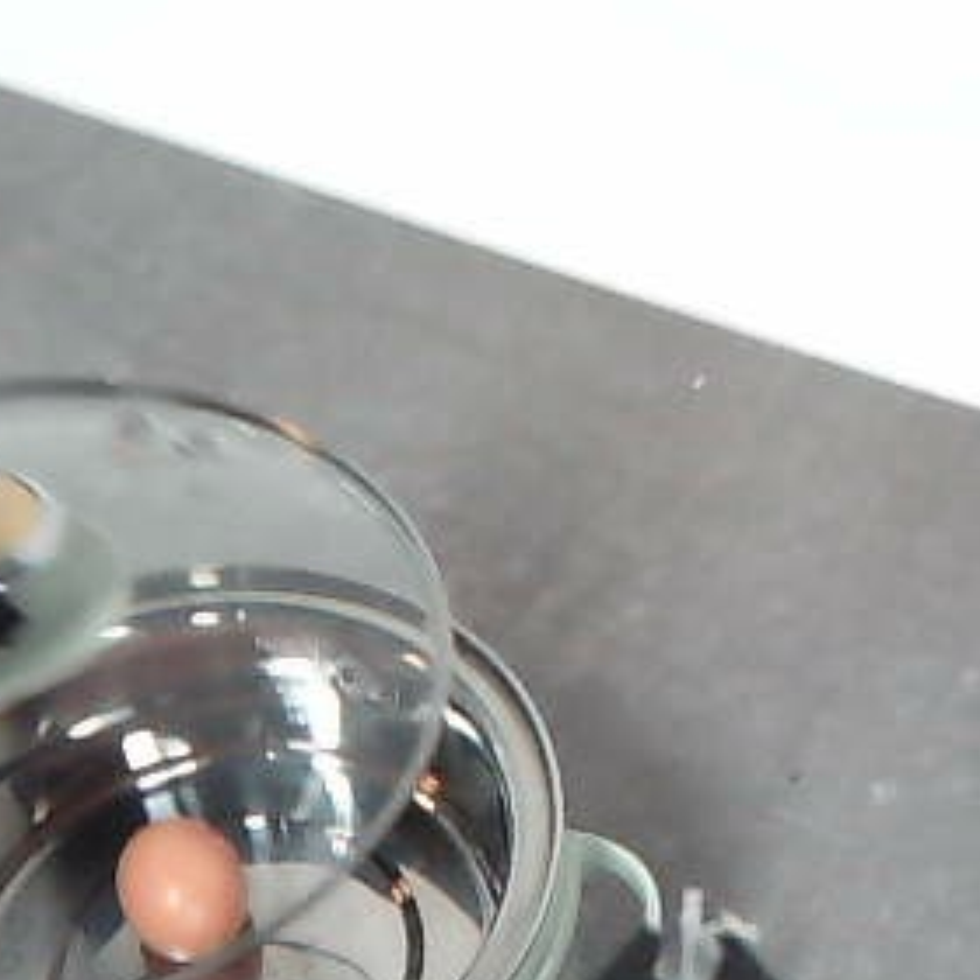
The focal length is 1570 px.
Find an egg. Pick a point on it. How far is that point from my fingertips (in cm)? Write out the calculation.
Where the fingertips would meet: pixel (698, 964), depth ~ 13.4 cm
Egg: pixel (176, 876), depth ~ 54.3 cm
Forward = object depth - fingertip depth = 54.3 - 13.4 = 40.9 cm
Right of the fingertips ~ -18.0 cm
Down from the fingertips ~ 4.9 cm
Straight-line distance = sqrt(forward**2 + right**2 + down**2) = sqrt(40.9**2 + (-18.0)**2 + 4.9**2) = 45.0 cm
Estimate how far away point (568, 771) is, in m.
0.699
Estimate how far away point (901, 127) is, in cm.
79.1
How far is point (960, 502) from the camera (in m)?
0.824
